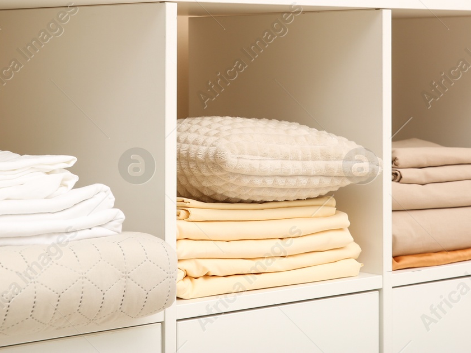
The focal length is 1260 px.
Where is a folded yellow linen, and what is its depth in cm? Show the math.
Position in the image: (265, 279)
Edge pixels: (177, 290), (360, 267)
Apparent span = sqrt((360 - 177)**2 + (290 - 267)**2) = 184 px
Actual span ~ 24.3 cm
Depth = focal length * actual span / apparent span = 1260 * 24.3 / 184 = 166.4 cm
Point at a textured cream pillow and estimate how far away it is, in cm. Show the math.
Position in the image: (264, 160)
Edge pixels: (177, 156), (378, 165)
Apparent span = sqrt((378 - 177)**2 + (165 - 156)**2) = 201 px
Actual span ~ 26.5 cm
Depth = focal length * actual span / apparent span = 1260 * 26.5 / 201 = 166.1 cm
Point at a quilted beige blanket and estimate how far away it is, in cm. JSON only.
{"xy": [25, 288], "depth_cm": 140.2}
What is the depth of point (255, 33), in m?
1.967
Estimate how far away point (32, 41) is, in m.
1.748
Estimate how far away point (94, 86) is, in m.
1.674
